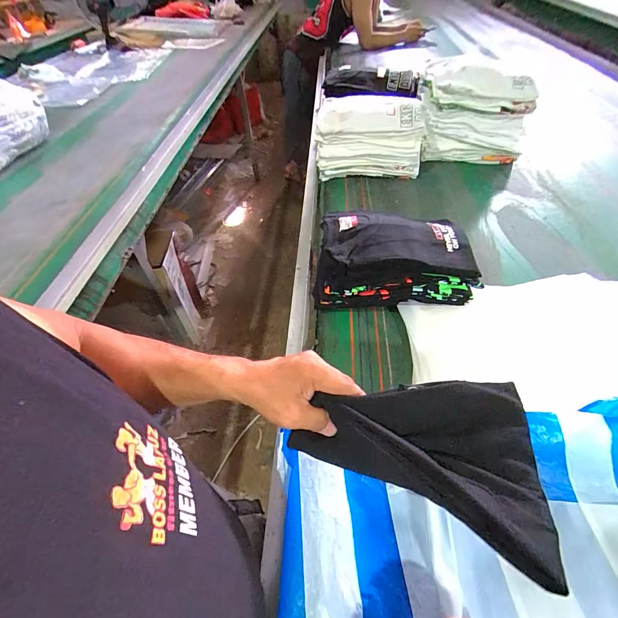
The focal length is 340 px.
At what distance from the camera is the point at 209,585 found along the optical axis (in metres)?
0.234

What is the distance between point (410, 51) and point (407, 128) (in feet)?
5.424

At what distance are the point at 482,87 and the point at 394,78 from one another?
30.4 cm

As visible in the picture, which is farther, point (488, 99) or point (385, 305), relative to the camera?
point (488, 99)

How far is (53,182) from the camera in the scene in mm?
1086

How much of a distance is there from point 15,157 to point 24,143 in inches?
2.27

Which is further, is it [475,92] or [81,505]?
[475,92]

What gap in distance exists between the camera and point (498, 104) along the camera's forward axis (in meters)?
0.915

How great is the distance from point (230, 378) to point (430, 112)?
3.118 feet

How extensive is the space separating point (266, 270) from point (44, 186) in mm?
1143

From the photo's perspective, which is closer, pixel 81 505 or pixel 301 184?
pixel 81 505

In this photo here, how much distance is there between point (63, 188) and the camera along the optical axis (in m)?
1.072

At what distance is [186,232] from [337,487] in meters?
1.927

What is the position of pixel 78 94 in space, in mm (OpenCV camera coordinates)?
(-1103, -1028, 1608)

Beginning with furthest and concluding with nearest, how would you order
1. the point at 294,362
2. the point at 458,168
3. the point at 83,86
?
the point at 83,86, the point at 458,168, the point at 294,362

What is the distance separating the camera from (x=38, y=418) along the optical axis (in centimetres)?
17.4

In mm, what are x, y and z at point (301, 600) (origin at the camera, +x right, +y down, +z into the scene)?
(-8, 306, 352)

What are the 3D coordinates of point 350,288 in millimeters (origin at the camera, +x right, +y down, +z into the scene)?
(76, -38, 623)

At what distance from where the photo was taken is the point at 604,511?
1.352ft

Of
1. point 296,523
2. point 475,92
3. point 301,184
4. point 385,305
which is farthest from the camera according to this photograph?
point 301,184

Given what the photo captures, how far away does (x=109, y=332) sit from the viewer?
15.56 inches

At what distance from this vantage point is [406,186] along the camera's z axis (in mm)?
976

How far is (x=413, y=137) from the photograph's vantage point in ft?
2.995
